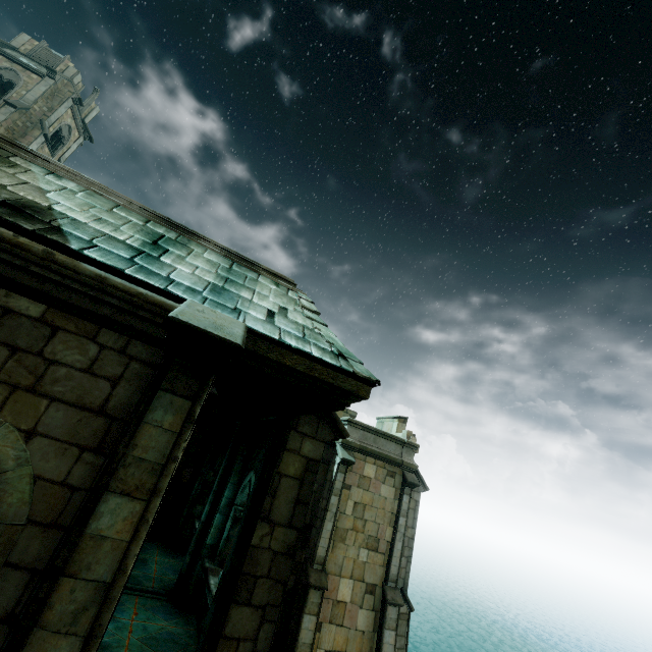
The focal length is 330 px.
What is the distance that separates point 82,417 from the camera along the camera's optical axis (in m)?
2.90

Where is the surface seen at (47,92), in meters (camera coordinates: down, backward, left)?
(-19.03, -26.53, 22.68)

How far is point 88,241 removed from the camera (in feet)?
12.0

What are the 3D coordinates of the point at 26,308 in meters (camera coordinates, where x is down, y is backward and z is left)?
(-0.16, -2.96, 2.71)

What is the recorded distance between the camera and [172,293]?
3916 millimetres

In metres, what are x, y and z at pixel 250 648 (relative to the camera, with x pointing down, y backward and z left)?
(4.53, -4.58, 1.07)

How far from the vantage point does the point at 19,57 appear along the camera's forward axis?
2630 cm

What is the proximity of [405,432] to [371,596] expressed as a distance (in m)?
7.32

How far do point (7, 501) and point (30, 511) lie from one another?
0.58 ft

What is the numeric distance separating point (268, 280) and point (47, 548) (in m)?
3.88

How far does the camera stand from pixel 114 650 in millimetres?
5141

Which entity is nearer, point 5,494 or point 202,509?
point 5,494

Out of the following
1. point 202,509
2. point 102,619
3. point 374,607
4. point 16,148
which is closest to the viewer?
point 102,619

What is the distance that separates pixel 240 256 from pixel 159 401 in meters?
3.08

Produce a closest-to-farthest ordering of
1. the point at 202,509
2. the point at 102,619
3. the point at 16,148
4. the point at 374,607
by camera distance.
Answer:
the point at 102,619
the point at 16,148
the point at 202,509
the point at 374,607

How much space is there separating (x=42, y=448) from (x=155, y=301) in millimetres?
1525

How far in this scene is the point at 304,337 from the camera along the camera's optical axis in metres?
4.42

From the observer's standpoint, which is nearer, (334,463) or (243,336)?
(243,336)

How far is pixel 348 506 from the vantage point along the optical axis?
1460 cm

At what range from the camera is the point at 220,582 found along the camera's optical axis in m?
4.95

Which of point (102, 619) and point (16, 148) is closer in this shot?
point (102, 619)

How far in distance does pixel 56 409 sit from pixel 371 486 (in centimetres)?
1488

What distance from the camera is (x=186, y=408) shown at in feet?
10.2
